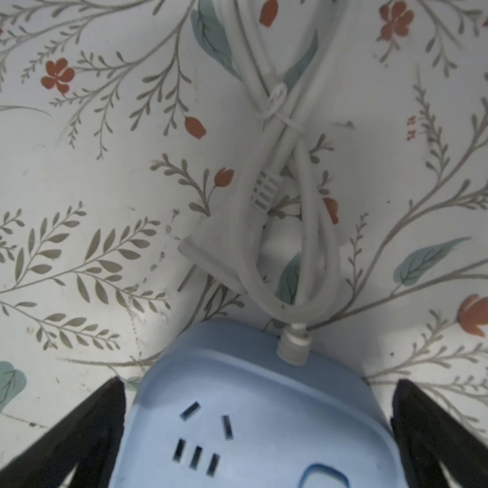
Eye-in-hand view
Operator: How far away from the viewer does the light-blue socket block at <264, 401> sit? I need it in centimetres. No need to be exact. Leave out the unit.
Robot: 9
